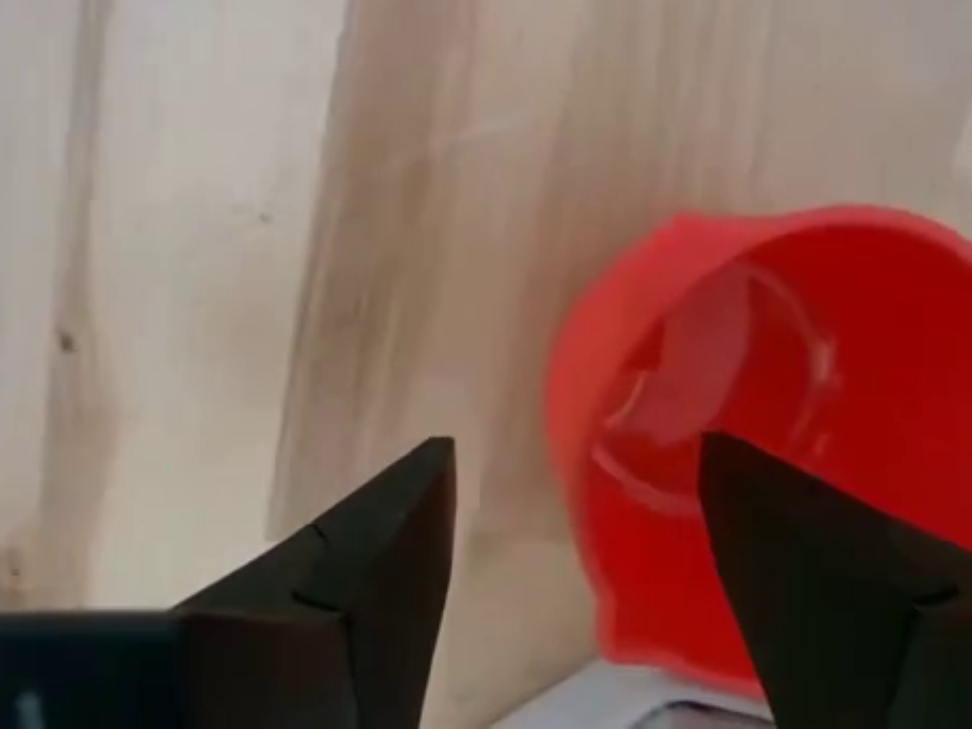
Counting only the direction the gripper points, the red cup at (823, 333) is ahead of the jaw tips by 4.5 centimetres.
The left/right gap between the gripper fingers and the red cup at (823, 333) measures 5.6 centimetres right.
